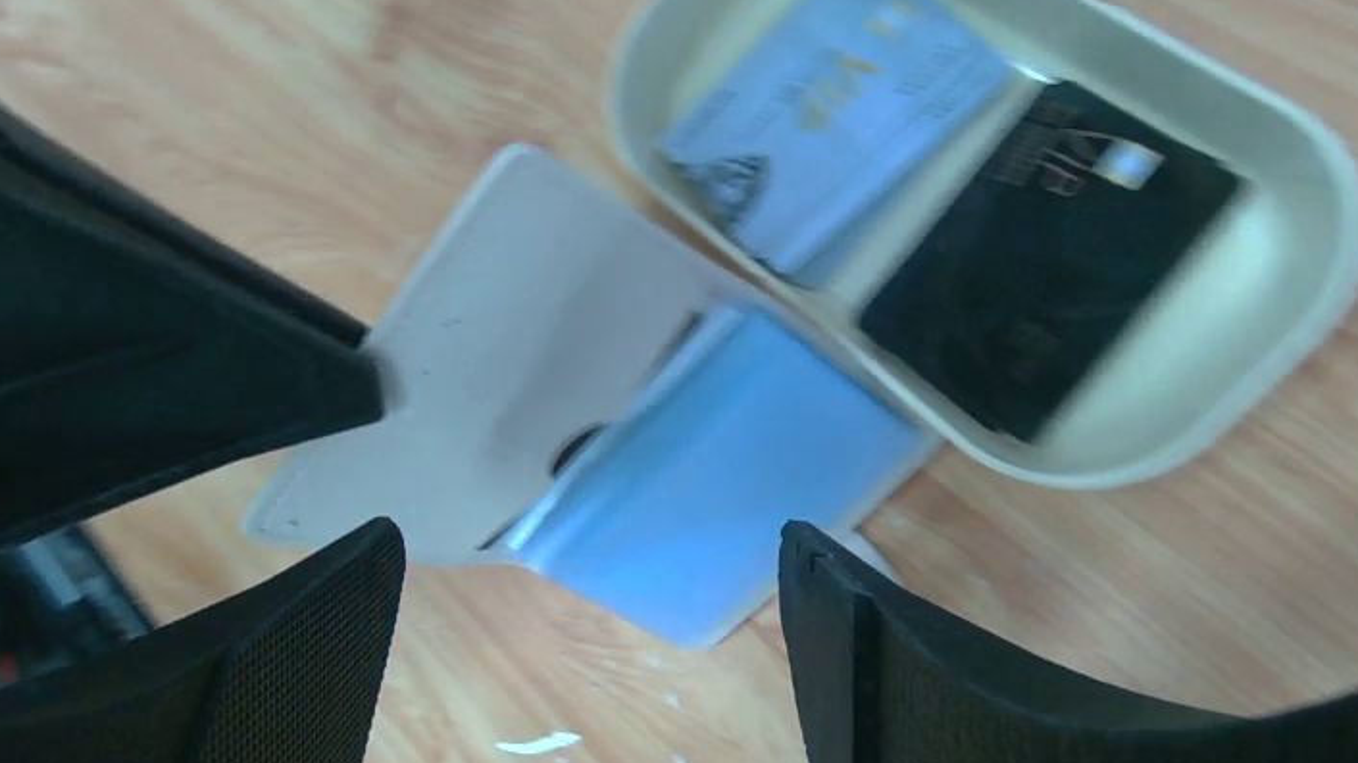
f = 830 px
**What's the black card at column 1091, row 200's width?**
0.056 m

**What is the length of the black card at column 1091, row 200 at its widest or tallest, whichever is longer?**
0.087 m

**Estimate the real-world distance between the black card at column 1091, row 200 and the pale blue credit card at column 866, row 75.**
0.074 m

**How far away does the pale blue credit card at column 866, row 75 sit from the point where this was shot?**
0.248 m

